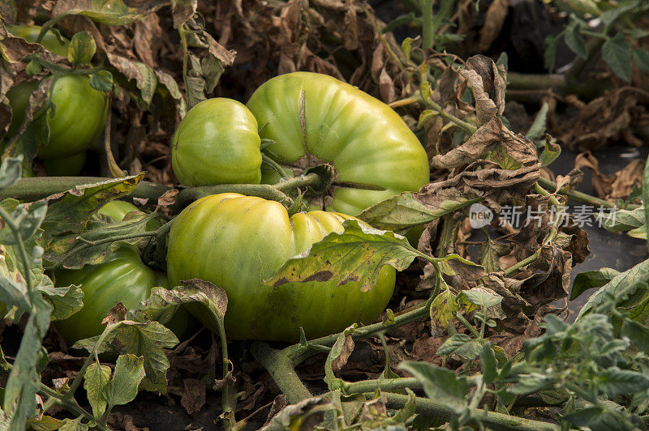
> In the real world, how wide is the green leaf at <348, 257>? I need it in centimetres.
About 3.0 cm
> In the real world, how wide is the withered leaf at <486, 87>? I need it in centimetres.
About 1.9 cm
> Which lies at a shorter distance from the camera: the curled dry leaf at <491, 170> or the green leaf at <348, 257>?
The green leaf
